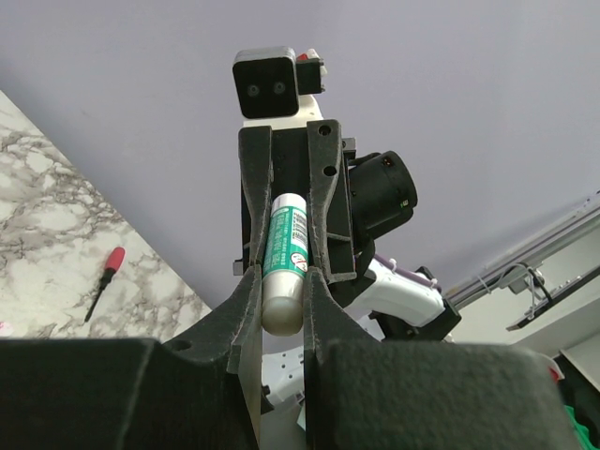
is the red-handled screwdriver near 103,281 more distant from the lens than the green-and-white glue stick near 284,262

Yes

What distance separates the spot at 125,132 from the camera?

Its depth is about 72.9 cm.

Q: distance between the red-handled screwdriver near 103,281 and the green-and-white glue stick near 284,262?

Close to 55.8 cm.

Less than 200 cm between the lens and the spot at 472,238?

Yes

